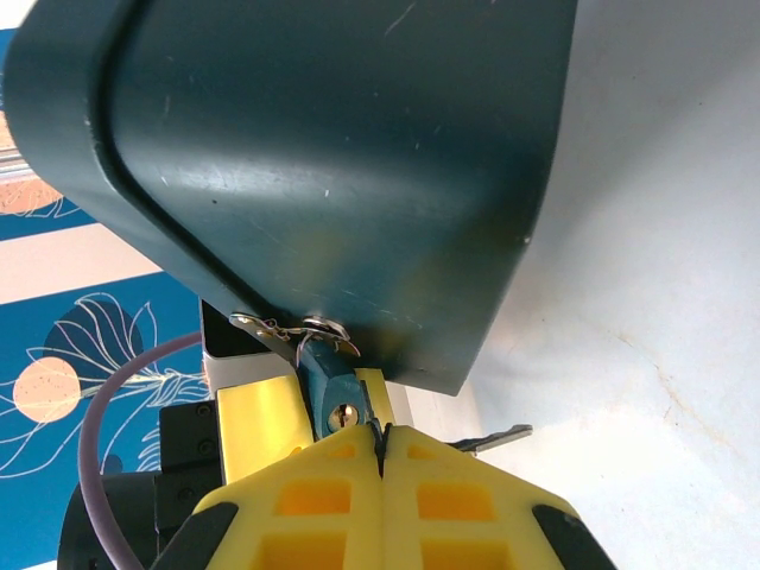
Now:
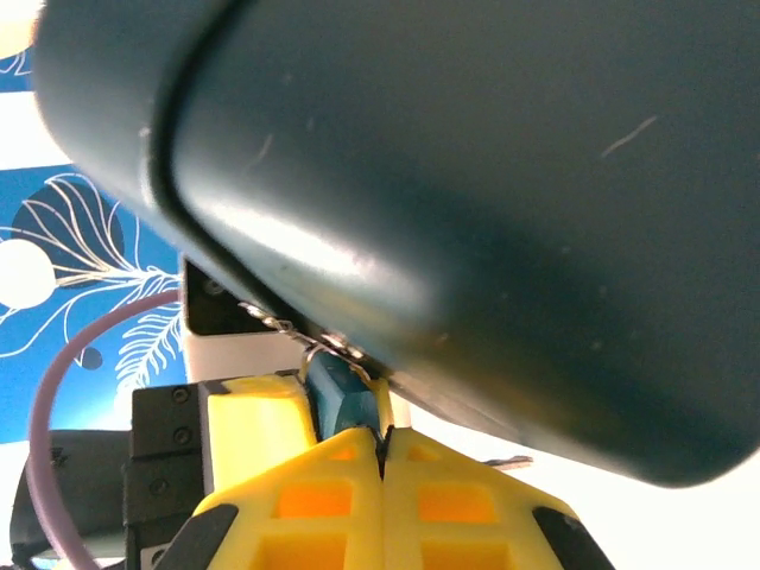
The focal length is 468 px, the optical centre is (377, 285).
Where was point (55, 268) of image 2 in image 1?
[80, 380]
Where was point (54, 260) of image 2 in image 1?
[79, 373]
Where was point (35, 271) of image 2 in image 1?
[62, 385]
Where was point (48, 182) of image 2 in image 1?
[77, 303]
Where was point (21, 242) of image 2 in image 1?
[52, 360]
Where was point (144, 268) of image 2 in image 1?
[162, 372]
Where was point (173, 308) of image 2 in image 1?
hidden
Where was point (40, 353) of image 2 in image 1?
[65, 465]
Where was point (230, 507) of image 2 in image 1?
on the gripper
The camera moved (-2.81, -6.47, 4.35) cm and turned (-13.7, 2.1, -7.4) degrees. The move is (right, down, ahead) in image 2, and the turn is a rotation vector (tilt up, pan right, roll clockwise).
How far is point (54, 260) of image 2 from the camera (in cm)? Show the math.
Match in image 1: (79, 373)
Lens distortion: small
With the camera's turn undone = (79, 373) rotated by (13.7, -2.1, 7.4) degrees = (55, 220)
Disparity in y = 220 - 260 = -40 px
Pixels from centre = 220 - 285 = -65 px
Depth = (focal length · move down - pixels from centre · move ahead) / disparity = (468 · (-6.47) - (-65) · 4.35) / (-40) = (-3027.96 - (-282.75)) / (-40) = -2745.21 / (-40) = 68.6 cm
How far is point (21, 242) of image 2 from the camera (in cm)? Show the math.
Match in image 1: (52, 360)
Lens distortion: small
With the camera's turn undone = (52, 360) rotated by (13.7, -2.1, 7.4) degrees = (26, 203)
Disparity in y = 203 - 242 = -39 px
Pixels from centre = 203 - 285 = -82 px
Depth = (focal length · move down - pixels from centre · move ahead) / disparity = (468 · (-6.47) - (-82) · 4.35) / (-39) = (-3027.96 - (-356.7)) / (-39) = -2671.26 / (-39) = 68.5 cm
